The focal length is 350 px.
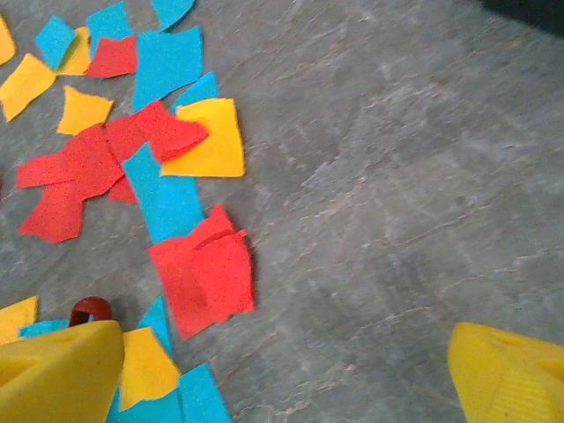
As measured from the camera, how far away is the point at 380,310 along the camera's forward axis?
18.4cm

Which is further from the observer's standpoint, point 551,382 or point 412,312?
point 412,312

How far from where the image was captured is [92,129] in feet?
0.89

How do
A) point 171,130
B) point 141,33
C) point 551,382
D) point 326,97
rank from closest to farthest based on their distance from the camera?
point 551,382, point 326,97, point 171,130, point 141,33

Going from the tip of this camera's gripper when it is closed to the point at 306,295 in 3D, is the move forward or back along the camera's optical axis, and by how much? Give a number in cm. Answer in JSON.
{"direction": "forward", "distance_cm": 10.5}

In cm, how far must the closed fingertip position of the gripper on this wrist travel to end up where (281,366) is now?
11.5

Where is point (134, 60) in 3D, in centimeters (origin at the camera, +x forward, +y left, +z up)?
(27.4, 12.1, 11.9)

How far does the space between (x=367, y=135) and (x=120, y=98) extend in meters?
0.20

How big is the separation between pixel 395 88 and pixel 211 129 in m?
0.12

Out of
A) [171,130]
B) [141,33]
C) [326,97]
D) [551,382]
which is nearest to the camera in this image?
[551,382]

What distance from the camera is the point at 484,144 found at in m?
0.18

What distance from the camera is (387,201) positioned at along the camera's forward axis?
194mm

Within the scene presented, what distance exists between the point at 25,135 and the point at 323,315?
298mm

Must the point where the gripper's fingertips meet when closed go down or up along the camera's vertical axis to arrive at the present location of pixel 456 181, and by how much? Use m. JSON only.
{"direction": "up", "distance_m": 0.049}

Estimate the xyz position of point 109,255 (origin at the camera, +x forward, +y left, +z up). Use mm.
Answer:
(247, 127, -34)

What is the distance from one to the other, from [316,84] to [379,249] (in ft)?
0.37

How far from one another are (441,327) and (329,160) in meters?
0.11

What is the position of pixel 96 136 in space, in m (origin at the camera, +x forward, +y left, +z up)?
(0.269, 0.148, 0.057)

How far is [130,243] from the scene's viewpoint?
0.798 feet

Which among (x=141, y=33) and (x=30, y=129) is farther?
(x=30, y=129)

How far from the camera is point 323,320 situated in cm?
19.2

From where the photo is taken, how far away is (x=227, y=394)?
0.660ft

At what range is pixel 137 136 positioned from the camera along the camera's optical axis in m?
0.26

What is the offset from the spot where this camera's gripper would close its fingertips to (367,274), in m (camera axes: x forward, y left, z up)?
(0.096, -0.045, -0.001)

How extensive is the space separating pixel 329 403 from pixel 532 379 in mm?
141

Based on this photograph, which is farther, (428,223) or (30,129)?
(30,129)

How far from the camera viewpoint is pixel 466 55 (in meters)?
0.19
